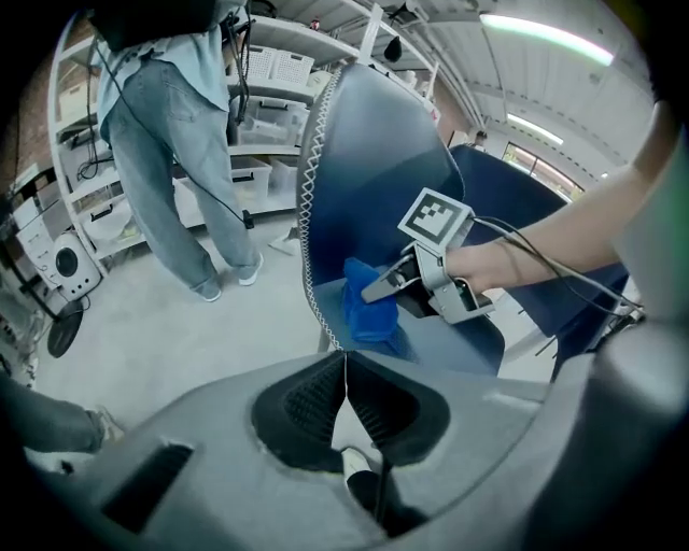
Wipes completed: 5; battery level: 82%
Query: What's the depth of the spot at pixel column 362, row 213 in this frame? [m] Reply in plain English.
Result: Approximately 0.246 m.
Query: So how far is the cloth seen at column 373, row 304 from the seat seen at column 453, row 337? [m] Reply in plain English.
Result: Roughly 0.208 m in a straight line.
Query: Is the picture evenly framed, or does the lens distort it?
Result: Strong fisheye distortion with dark corners.
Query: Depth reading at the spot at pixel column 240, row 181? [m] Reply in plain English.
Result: It's about 0.820 m away.
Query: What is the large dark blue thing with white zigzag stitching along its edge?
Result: It is a chair with a stitched, padded back.
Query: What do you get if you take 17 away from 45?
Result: Taking 17 away from 45 leaves 28.
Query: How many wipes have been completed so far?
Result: 5 wipes
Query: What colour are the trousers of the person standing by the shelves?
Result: They are a faded light blue.
